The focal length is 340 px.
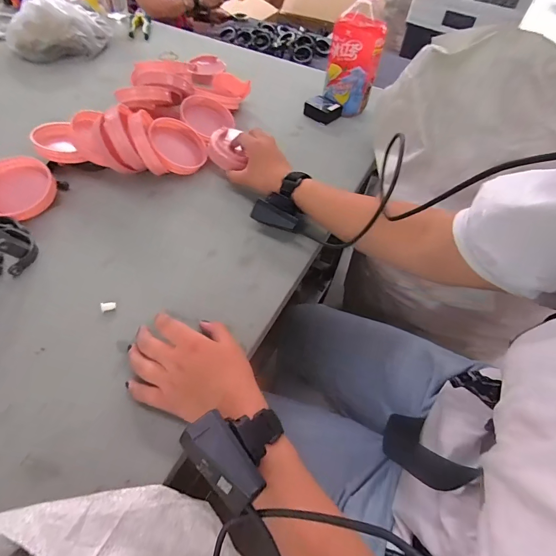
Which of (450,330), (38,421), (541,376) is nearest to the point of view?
(541,376)

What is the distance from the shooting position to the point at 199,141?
577 mm

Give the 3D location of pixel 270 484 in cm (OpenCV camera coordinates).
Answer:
(-0.7, 16.6, 28.7)

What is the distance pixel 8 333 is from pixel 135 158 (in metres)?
0.278

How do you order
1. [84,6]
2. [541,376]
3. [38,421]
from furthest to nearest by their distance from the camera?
[84,6], [38,421], [541,376]

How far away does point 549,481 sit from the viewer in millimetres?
188

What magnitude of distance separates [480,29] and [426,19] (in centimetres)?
185.9

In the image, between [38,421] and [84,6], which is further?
[84,6]

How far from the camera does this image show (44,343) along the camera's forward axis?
368 mm

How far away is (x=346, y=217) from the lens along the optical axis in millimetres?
445

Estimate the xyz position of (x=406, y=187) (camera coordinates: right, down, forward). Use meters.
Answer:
(0.202, -0.144, 0.538)

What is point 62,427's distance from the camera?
32.5 centimetres

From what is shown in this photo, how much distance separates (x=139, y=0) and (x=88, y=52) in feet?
2.648

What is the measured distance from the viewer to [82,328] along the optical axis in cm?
38.2

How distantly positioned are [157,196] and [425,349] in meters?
0.463

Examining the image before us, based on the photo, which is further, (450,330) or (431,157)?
(450,330)

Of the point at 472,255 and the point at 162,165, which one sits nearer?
the point at 472,255

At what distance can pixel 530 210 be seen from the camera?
233mm

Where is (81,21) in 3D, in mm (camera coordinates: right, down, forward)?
(-445, -579, 729)

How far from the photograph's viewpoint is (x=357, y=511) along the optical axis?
1.238 feet

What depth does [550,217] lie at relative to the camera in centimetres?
22.6

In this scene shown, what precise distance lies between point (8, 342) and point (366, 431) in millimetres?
458

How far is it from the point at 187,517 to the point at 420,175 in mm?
516
